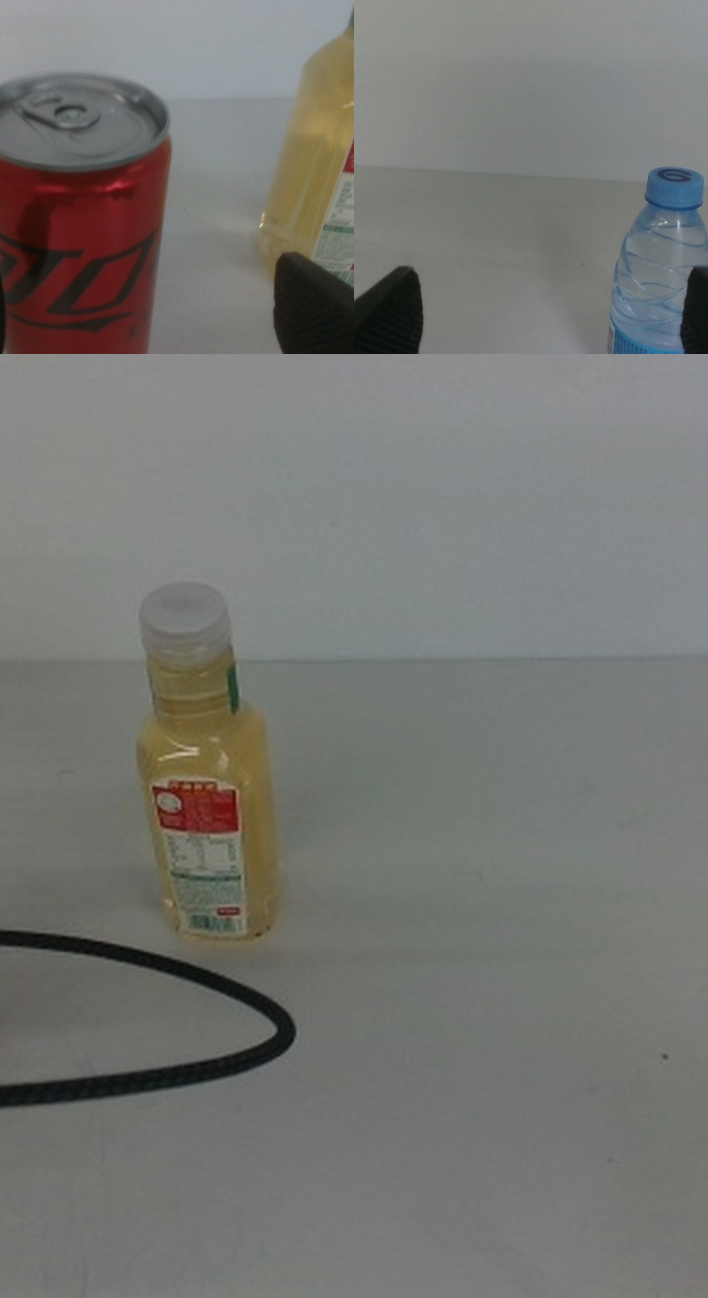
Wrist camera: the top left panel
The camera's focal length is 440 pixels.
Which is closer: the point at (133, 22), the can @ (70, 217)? The can @ (70, 217)
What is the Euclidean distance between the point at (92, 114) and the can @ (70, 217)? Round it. 6 cm
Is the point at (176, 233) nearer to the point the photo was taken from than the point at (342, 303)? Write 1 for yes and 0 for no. 0
